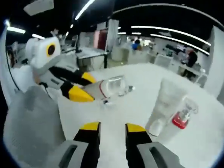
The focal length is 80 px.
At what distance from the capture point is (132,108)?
1.039 feet

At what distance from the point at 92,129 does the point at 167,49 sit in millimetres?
4197

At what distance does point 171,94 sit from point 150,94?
0.30m

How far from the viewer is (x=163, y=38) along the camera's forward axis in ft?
9.15

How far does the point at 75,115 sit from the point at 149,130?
255 mm

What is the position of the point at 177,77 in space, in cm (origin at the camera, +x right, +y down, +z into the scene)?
(74.3, -8.6, 68.0)

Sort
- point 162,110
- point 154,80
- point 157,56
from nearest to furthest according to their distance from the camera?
point 162,110 < point 154,80 < point 157,56

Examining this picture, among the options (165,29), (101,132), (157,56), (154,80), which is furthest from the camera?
(165,29)

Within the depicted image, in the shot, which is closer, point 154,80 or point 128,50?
point 154,80

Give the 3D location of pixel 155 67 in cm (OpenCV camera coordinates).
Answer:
(54.2, -20.4, 87.5)

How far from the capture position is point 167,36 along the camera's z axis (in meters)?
2.70

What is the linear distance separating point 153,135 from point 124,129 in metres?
0.12

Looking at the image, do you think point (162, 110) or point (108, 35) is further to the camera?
point (108, 35)

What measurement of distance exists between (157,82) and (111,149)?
529mm

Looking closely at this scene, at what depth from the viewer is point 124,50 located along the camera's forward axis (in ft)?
10.71

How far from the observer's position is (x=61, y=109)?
0.940ft

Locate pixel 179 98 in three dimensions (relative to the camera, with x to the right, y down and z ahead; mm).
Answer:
(124, 27, 106)

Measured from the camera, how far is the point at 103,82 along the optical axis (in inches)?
5.11

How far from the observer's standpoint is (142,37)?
3431 millimetres

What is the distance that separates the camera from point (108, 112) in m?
0.29

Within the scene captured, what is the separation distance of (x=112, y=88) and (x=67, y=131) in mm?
227

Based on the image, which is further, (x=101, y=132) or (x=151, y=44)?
(x=151, y=44)

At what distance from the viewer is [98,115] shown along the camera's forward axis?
0.915ft
